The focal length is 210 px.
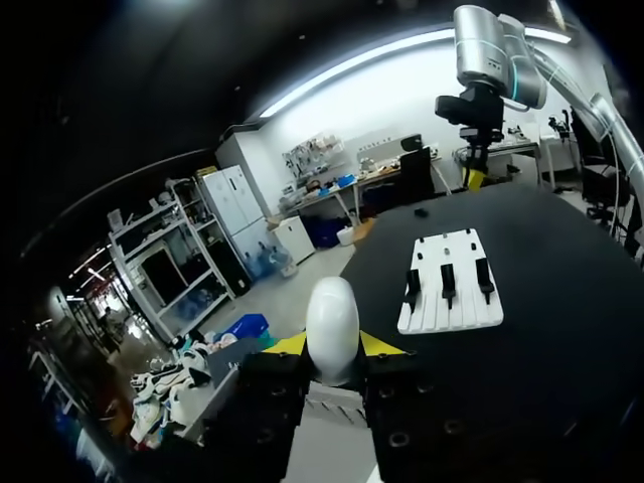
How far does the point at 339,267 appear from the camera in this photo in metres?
2.453

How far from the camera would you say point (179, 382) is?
1.705 ft

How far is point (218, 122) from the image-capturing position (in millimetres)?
2939

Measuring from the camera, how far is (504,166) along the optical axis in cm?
213.6

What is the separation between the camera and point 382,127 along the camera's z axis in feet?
9.085

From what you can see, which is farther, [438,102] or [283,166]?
[283,166]

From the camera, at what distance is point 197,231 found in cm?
265.4

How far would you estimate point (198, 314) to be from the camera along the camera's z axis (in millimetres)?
2456

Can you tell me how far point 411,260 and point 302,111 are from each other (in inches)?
147.40

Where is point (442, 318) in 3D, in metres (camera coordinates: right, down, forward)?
(0.150, 0.093, 0.267)

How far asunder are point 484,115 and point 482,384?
363 mm

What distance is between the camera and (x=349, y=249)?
2.804 metres

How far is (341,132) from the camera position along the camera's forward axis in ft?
10.034

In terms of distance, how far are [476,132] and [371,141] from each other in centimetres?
313.9

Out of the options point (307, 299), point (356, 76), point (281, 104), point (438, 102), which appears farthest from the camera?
point (281, 104)

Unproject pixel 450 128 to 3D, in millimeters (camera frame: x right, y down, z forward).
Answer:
(1623, -1794, 2338)

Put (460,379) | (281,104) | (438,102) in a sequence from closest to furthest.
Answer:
1. (460,379)
2. (438,102)
3. (281,104)

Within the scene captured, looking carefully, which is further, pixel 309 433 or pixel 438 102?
pixel 438 102

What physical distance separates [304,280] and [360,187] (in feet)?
5.328

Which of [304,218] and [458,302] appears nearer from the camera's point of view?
[458,302]

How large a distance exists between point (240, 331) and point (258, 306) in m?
1.328

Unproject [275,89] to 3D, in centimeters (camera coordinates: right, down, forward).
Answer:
(-100.6, -268.2, 258.8)

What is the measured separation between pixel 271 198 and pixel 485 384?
12.895 feet
